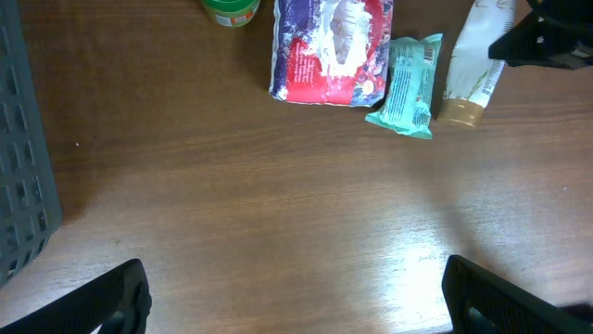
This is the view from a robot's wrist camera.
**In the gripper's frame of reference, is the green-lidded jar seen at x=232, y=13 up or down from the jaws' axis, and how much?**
7.9 cm up

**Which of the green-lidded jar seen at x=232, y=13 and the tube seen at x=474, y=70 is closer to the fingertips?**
green-lidded jar

